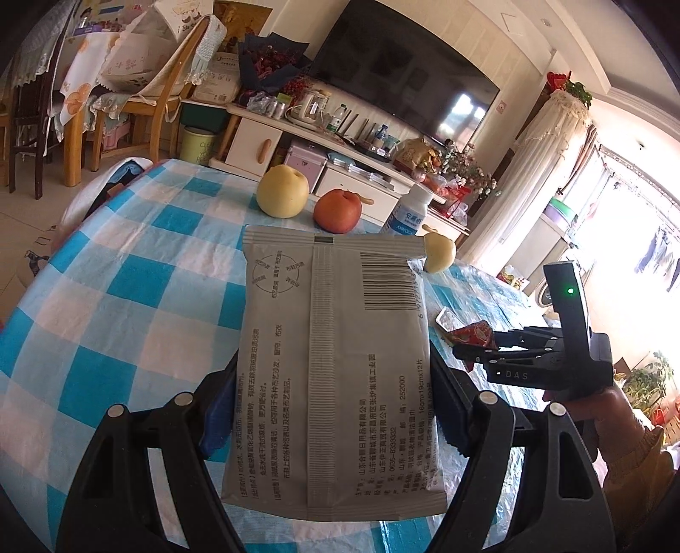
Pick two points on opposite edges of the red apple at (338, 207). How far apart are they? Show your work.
Real span ≈ 7.0 cm
Edges: (323, 195), (357, 222)
Span in the image = √((357 − 323)² + (222 − 195)²) = 43 px
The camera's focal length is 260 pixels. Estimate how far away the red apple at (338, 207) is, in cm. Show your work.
Distance = focal length × real span ÷ span in the image = 260 × 7.0 ÷ 43 = 42.3 cm
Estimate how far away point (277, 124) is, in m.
1.184
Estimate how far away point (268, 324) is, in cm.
10.0
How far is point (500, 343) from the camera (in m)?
0.257
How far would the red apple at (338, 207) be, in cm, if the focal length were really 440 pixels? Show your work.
Distance = focal length × real span ÷ span in the image = 440 × 7.0 ÷ 43 = 71.6 cm
